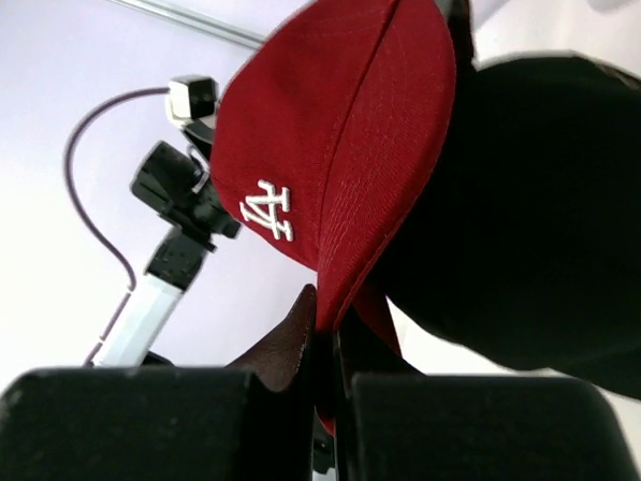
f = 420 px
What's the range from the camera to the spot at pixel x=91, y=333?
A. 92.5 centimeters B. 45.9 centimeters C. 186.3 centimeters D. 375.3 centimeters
A.
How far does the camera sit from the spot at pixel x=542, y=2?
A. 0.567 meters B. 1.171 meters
A.
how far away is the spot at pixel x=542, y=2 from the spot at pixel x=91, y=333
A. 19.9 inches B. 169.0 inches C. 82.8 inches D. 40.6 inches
D.
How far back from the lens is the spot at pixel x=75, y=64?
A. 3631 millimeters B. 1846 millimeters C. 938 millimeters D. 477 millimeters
C.
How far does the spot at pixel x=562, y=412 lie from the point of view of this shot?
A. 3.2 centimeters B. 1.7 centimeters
A.
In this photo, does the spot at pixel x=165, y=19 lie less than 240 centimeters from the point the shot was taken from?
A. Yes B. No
A.
